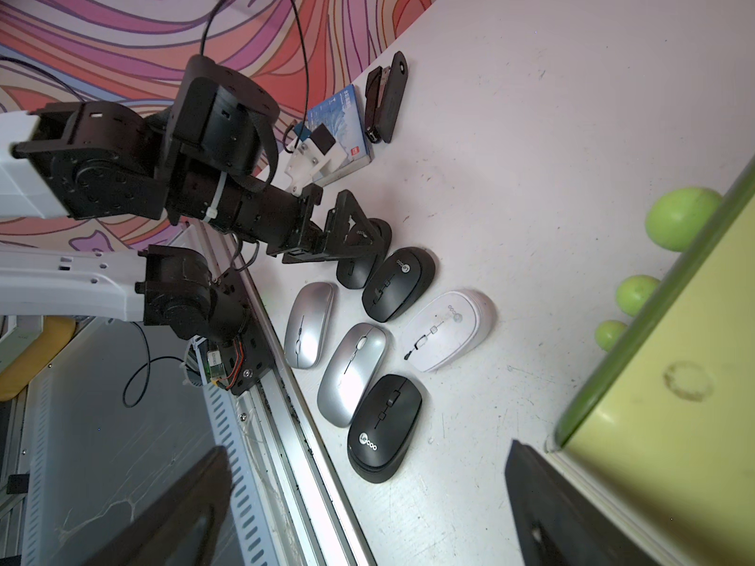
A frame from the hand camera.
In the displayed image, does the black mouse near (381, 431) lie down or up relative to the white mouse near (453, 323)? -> Down
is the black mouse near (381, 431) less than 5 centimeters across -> No
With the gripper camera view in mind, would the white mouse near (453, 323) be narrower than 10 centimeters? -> Yes
